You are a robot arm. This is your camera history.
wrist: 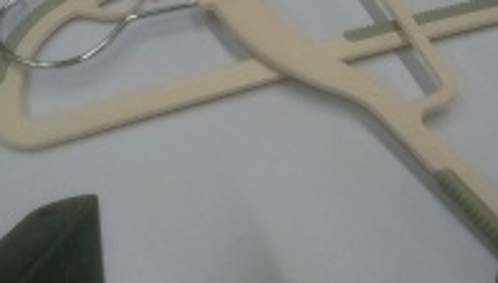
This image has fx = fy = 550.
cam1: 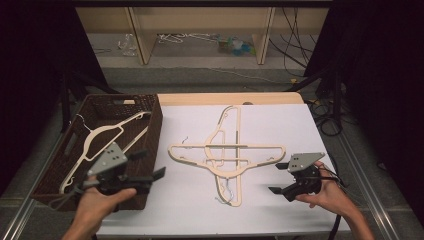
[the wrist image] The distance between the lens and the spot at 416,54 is 0.223 metres.
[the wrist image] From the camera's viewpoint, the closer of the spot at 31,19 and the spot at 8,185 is the spot at 8,185.
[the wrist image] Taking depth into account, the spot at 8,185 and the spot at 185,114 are 0.064 metres apart.
